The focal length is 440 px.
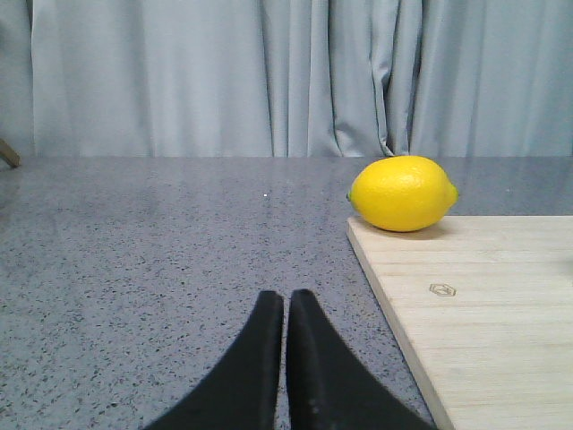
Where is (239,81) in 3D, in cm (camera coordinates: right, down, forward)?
(-7.4, -18.1, 69.1)

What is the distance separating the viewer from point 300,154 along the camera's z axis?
2.420 ft

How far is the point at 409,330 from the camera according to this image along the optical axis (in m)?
0.259

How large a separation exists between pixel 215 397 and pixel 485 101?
31.64 inches

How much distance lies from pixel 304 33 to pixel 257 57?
8.1 centimetres

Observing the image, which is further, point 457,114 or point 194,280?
point 457,114

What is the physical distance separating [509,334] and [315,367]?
0.739 ft

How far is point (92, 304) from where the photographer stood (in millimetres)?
312

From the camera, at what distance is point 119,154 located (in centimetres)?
71.4

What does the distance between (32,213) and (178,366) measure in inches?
12.34

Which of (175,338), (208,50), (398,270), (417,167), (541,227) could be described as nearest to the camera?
(175,338)

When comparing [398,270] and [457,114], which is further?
[457,114]

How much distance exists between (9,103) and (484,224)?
674 mm

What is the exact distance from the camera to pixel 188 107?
70.8 cm

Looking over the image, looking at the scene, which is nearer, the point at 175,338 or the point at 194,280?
the point at 175,338

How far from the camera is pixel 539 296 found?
0.297 m

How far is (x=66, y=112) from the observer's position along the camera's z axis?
68.2cm

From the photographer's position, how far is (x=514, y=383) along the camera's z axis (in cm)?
21.9

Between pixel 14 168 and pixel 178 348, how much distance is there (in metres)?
0.505

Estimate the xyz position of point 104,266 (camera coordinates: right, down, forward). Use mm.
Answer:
(-150, 57, 364)

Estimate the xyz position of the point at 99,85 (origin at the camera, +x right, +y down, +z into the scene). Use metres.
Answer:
(-0.284, -0.169, 0.674)

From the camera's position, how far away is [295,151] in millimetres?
737

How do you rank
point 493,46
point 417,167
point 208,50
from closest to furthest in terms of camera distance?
point 417,167
point 208,50
point 493,46
